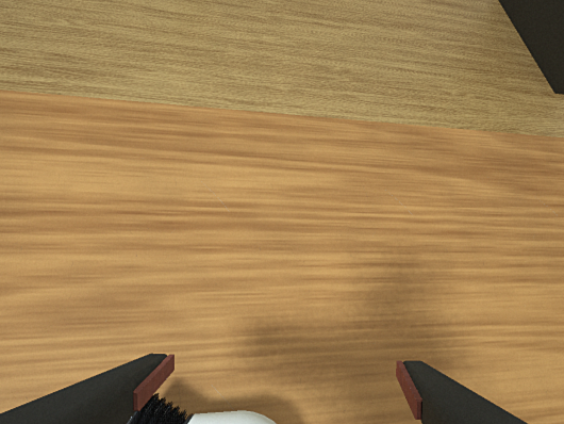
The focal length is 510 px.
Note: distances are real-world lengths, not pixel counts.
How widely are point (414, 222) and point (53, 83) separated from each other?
1149mm

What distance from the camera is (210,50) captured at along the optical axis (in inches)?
58.90

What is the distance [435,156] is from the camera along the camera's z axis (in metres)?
0.465

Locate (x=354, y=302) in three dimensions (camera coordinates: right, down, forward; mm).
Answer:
(52, 63, 356)

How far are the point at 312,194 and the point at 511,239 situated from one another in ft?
0.580

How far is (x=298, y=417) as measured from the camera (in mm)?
301

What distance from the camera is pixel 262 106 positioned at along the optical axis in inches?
55.54

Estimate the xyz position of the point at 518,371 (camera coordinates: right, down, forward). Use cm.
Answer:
(16.8, 11.3, 35.3)

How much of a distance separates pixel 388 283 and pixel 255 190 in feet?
0.404

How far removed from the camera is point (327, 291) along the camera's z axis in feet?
1.167

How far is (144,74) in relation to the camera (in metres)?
1.377

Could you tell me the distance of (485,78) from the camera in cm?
175.4

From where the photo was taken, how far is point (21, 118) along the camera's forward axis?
1.257ft

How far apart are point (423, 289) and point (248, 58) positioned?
4.162ft

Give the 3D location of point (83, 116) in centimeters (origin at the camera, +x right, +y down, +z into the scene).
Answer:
(-15.2, -7.3, 39.7)

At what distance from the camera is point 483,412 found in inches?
4.28

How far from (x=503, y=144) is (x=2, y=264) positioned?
44.3 cm
